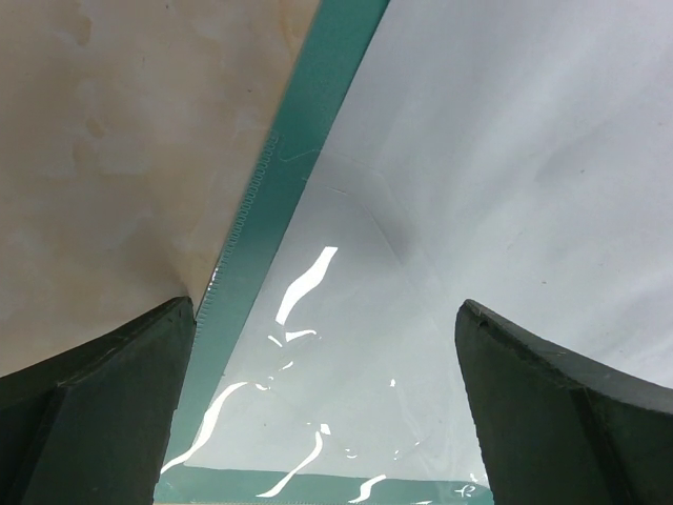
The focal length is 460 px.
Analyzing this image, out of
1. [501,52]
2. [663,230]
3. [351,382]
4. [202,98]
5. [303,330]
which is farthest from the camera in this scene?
[663,230]

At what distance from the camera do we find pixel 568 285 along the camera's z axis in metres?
0.211

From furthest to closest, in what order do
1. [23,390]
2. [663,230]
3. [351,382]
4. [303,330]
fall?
[663,230], [351,382], [303,330], [23,390]

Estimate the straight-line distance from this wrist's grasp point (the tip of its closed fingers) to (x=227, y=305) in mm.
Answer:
33

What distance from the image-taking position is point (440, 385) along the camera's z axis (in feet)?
0.697

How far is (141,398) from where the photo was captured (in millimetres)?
107

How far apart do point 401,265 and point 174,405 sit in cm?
9.2

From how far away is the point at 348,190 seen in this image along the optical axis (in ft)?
0.497

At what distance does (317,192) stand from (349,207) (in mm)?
13

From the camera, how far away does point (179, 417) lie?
0.557ft

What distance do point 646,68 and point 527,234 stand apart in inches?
2.88

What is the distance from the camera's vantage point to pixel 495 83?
0.500 feet

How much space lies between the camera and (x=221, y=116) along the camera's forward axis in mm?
127

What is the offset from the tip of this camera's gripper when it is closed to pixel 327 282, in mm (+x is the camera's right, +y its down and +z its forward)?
(2, -8, 16)

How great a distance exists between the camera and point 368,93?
0.139 m

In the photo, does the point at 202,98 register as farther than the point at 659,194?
No

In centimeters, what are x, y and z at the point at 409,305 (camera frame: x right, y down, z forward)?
(2.9, 2.1, 18.3)

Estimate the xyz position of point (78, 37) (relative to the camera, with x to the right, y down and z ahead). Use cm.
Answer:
(-6.3, -5.2, 10.7)

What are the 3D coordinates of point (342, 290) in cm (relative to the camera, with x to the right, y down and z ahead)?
(0.2, 1.4, 16.9)

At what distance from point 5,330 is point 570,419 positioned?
15.1cm

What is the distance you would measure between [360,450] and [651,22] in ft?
0.682

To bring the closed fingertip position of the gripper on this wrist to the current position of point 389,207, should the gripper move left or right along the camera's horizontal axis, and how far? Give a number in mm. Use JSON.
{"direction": "right", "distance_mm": 24}

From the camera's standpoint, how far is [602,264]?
0.699 ft

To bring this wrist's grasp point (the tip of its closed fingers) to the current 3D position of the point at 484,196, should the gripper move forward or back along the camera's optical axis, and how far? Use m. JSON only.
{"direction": "forward", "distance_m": 0.022}

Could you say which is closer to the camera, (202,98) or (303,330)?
(202,98)

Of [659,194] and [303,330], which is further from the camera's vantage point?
[659,194]

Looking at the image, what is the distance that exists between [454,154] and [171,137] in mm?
93
